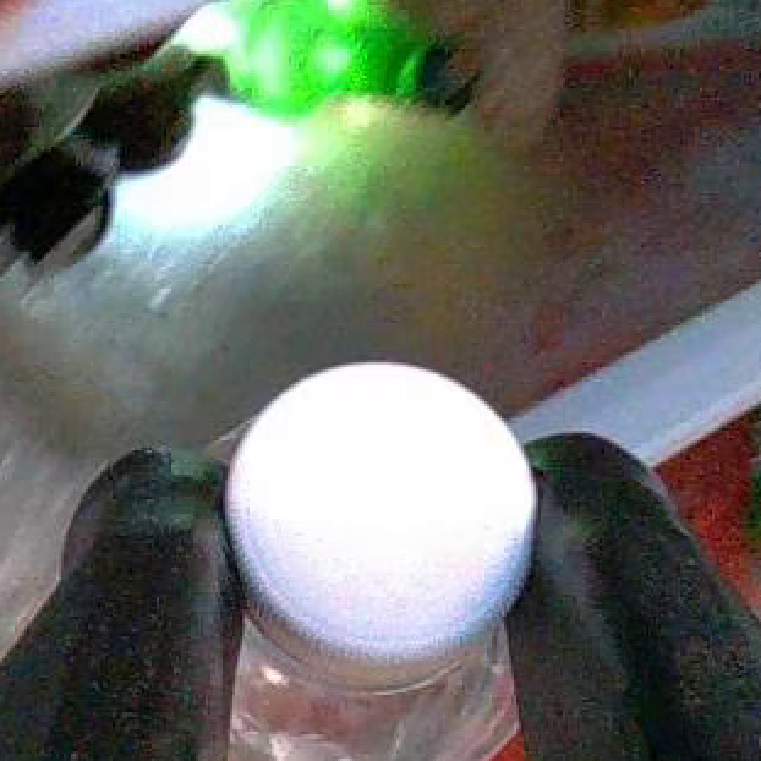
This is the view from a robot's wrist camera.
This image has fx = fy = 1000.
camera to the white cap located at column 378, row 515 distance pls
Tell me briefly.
Looks like 90 millimetres.
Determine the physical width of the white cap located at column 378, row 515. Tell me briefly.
Something like 27 millimetres.
